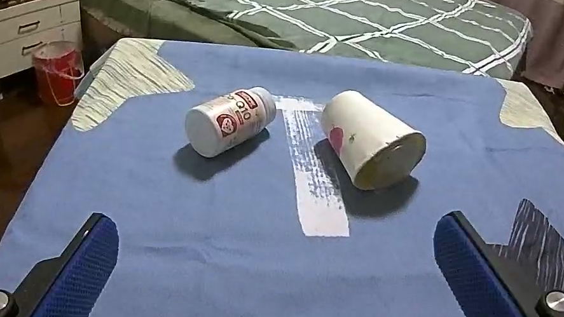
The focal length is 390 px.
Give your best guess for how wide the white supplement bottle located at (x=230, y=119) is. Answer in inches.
1.8 inches
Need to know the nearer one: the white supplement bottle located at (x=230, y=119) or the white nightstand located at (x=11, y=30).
the white supplement bottle
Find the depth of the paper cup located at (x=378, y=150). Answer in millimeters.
315 millimeters
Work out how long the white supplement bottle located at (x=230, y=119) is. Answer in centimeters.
9.1 centimeters
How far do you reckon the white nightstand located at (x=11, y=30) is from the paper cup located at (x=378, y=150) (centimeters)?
187.4 centimeters
